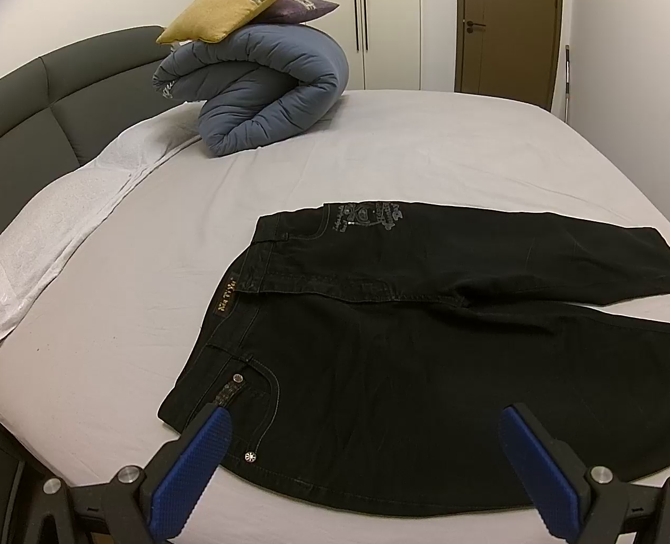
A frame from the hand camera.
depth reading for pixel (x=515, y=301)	35.1cm.
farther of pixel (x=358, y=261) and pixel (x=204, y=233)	Pixel (x=204, y=233).
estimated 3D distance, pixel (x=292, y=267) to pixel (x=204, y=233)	26.1cm.
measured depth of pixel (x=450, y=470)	22.4cm.
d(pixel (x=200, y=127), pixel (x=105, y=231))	45.4cm.
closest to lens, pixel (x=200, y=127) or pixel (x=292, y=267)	Pixel (x=292, y=267).
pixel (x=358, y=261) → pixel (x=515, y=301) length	20.9cm.
